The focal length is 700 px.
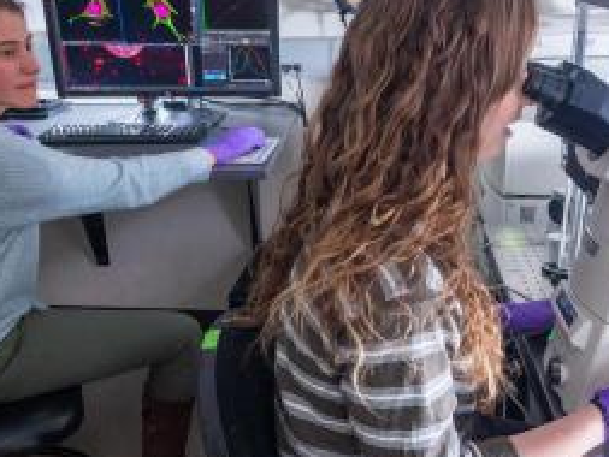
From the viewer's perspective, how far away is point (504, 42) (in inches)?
29.3

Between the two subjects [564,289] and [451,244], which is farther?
[564,289]

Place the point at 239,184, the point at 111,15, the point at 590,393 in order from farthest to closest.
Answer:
the point at 239,184 > the point at 111,15 > the point at 590,393

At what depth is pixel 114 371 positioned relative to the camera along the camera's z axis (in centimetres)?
145

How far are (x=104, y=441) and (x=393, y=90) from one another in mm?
1675

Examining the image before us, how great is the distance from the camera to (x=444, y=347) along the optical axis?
723 mm

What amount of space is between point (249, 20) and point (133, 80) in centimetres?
38

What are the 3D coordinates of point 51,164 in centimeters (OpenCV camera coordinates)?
(-46, -12, 130)

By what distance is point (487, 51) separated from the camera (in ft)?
2.44

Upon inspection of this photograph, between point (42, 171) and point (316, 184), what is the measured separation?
0.67 meters

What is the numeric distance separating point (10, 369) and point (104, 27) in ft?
3.30

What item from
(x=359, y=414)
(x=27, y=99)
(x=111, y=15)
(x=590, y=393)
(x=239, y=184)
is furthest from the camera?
(x=239, y=184)

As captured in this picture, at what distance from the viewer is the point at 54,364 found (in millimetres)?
1363

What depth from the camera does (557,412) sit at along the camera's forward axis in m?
0.99

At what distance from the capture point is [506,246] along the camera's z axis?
1521mm

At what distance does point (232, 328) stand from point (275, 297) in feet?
0.19

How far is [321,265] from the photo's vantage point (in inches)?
28.6

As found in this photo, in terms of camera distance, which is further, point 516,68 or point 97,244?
point 97,244

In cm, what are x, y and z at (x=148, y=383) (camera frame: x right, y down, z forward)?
(-35, 35, 161)

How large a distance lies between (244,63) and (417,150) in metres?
1.24

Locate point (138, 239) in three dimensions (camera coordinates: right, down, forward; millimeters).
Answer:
(-588, 36, 2511)

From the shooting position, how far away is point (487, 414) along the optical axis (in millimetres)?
1114

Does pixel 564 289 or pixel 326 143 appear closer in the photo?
pixel 326 143
